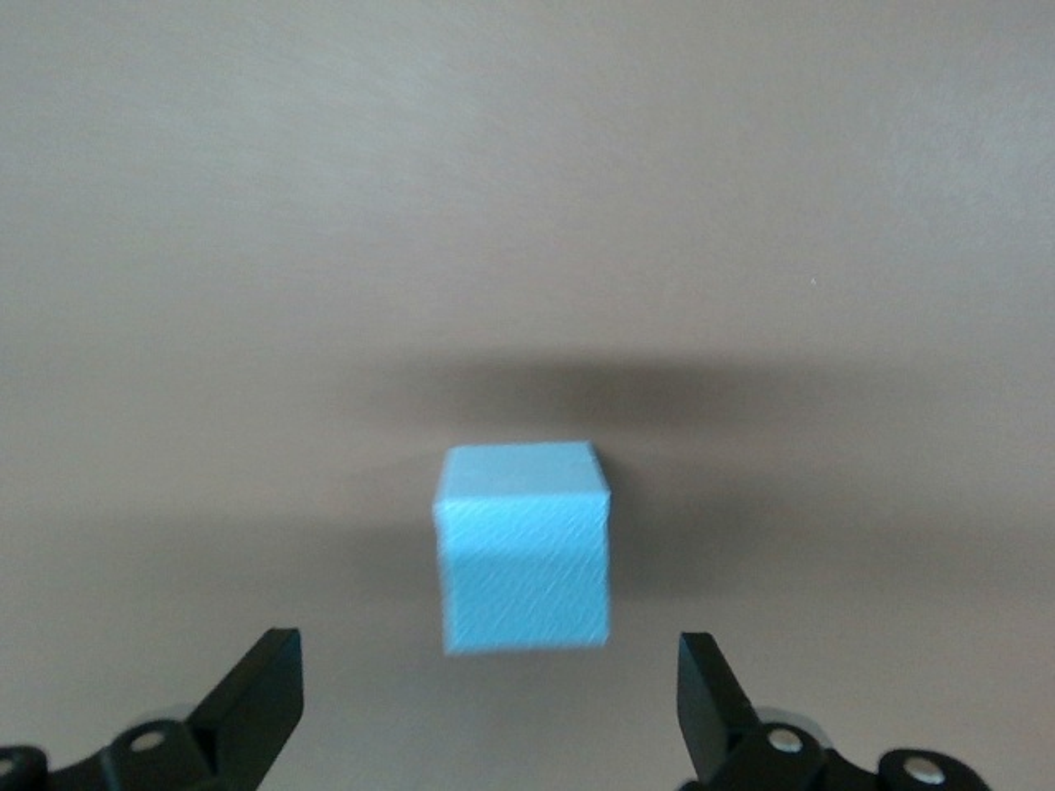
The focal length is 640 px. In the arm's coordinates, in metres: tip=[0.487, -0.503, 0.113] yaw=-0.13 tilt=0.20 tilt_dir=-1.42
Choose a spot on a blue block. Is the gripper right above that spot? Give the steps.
Blue block: pixel (518, 510)
Spot straight below the gripper: (492, 540)
Gap right in the image ≈ 0.009 m
Gap up in the image ≈ 0.010 m
Image right, in the arm's axes = (cos(yaw), sin(yaw)) = (cos(-0.13), sin(-0.13)) = (0.992, -0.130)
Image up, in the arm's axes = (-sin(yaw), cos(yaw)) = (0.130, 0.992)
Move = gap right * image right + gap up * image up = 0.009 * (0.992, -0.130) + 0.010 * (0.130, 0.992) = (0.010, 0.009) m
New position = tip + move = (0.487, -0.503) + (0.010, 0.009) = (0.497, -0.494) m
Length of the move = sqrt(0.010^2 + 0.009^2) = 0.013 m
Lined up (within 0.02 m)? 0.013 < 0.02, so yes
